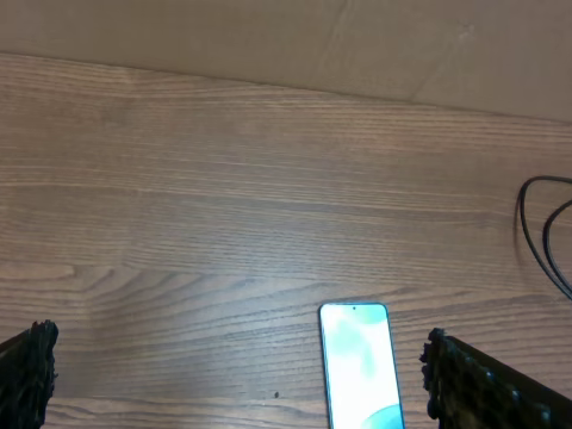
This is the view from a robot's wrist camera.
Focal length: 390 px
Checking alignment with the phone: does the arm go left or right? right
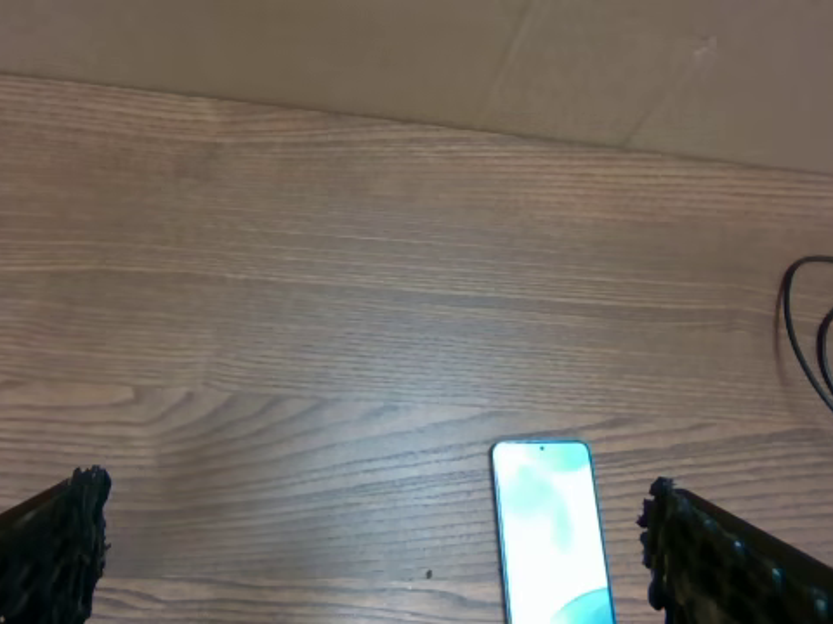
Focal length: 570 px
Checking alignment with the phone: does the arm go left or right? right
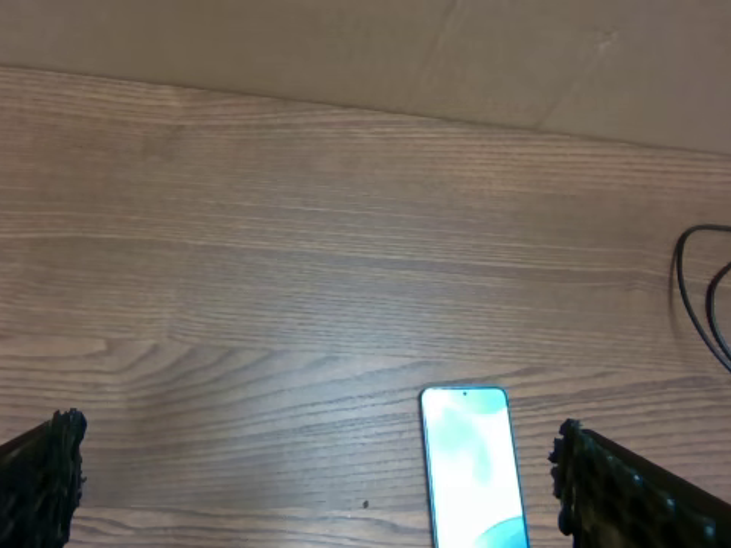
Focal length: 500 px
Checking alignment with the phone: does the arm go left or right? right
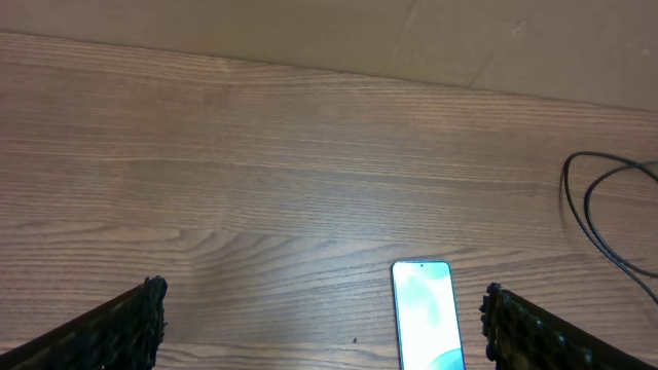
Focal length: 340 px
Checking alignment with the phone: does the arm go left or right? right
